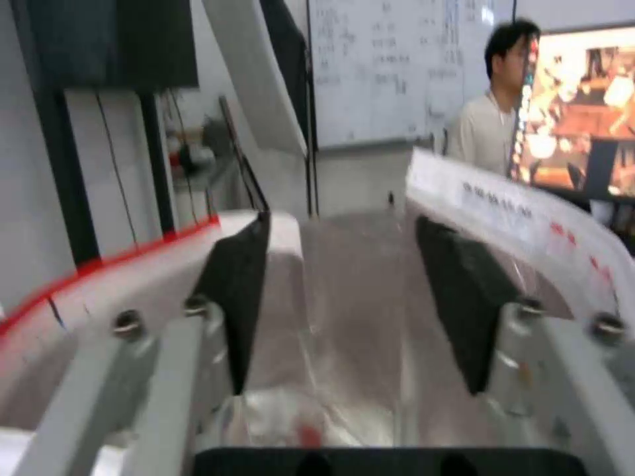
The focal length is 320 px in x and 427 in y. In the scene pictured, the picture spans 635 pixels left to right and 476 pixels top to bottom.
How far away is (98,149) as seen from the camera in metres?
0.98

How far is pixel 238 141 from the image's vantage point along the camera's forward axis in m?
2.76

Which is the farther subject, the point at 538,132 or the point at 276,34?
the point at 276,34

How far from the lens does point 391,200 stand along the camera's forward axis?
117.94 inches

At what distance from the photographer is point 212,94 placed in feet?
8.77

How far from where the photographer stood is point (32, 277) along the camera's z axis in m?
0.73

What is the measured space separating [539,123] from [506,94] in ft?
2.14

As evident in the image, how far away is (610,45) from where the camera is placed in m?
0.90

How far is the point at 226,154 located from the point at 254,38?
1170 mm

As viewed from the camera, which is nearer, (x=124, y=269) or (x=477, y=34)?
(x=124, y=269)

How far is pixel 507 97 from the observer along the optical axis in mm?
1590

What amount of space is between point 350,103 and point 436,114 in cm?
74.0

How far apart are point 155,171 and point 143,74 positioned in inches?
14.62

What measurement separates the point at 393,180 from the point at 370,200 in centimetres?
26.1

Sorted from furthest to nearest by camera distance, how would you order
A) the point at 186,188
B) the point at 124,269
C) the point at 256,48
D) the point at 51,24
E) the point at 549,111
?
the point at 186,188 > the point at 256,48 > the point at 549,111 > the point at 51,24 > the point at 124,269

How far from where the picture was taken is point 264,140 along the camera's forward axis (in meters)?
1.84

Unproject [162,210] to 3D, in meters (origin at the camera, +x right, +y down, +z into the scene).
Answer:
(-0.645, -0.087, 1.313)

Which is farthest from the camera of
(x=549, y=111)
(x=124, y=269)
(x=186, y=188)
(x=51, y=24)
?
(x=186, y=188)

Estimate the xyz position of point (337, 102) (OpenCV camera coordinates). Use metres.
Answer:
(0.141, -0.825, 2.589)

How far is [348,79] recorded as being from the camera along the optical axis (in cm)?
255.6

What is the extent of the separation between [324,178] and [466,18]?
1488mm

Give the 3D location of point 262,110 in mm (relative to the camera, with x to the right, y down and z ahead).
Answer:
(-305, -508, 1699)
